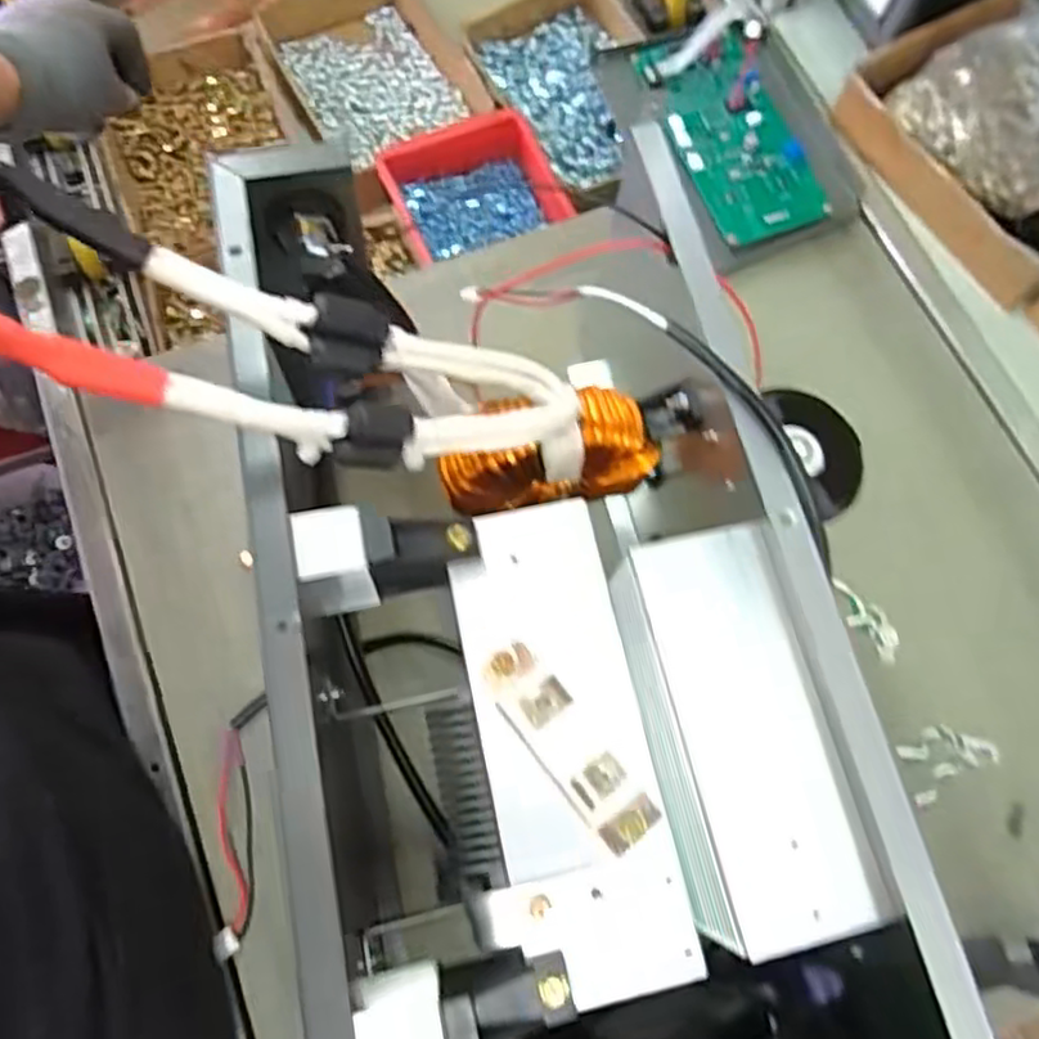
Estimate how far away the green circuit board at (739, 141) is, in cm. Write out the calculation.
Endpoints: (720, 39), (810, 228)
Real span ≈ 16.6 cm
Span in the image = √((810 − 720)² + (228 − 39)²) = 209 px
Focal length ≈ 820 px
Depth = focal length × real span ÷ span in the image = 820 × 16.6 ÷ 209 = 65.1 cm
